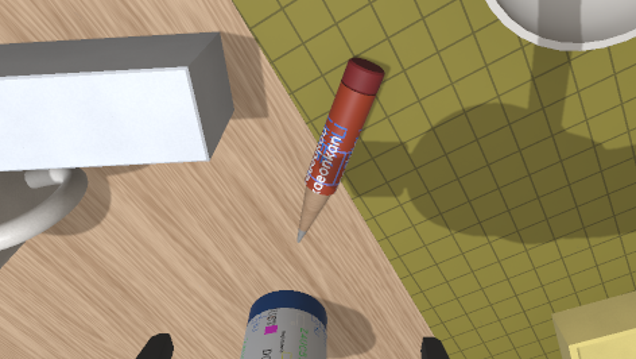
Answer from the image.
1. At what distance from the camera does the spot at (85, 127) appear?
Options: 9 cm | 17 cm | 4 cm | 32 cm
17 cm
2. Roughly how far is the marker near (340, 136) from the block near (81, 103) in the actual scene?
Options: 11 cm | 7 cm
11 cm
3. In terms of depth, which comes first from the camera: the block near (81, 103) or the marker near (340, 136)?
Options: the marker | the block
the block
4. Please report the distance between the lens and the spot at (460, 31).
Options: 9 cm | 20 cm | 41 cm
20 cm
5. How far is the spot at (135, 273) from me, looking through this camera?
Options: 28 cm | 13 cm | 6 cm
28 cm
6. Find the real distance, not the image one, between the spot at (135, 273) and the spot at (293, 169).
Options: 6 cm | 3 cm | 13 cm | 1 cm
13 cm
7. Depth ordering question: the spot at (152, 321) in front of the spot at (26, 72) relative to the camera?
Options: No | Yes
No
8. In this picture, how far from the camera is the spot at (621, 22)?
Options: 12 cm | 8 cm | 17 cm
17 cm
